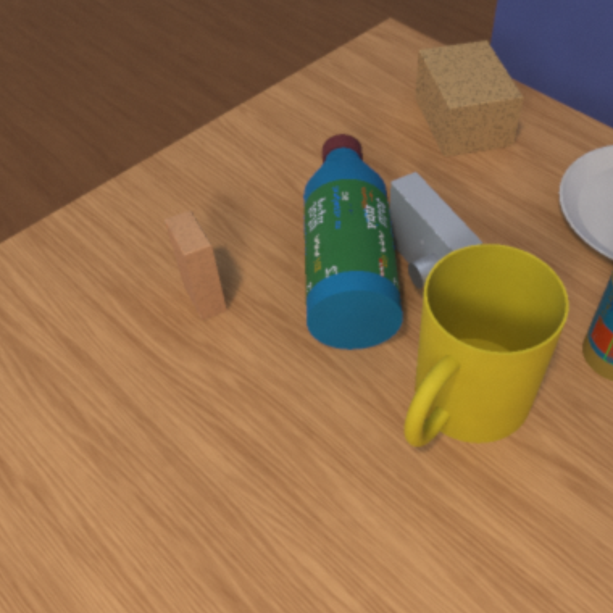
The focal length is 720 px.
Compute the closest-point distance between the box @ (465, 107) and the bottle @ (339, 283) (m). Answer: 0.071
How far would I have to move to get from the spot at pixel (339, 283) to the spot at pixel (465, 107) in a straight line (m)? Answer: 0.207
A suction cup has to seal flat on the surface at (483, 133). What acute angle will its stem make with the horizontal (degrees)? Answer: 0
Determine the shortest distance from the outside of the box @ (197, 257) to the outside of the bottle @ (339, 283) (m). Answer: 0.054
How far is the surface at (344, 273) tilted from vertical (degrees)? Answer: 80
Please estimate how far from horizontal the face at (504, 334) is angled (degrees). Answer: 89
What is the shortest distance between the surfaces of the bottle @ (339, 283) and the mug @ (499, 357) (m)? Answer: 0.018
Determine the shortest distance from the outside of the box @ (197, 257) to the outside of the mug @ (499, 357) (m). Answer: 0.133
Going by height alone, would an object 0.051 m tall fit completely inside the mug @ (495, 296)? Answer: Yes.
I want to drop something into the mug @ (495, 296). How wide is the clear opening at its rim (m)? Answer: 0.071
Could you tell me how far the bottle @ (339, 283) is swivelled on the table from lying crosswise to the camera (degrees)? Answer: 89
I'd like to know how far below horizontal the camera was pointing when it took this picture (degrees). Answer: 51
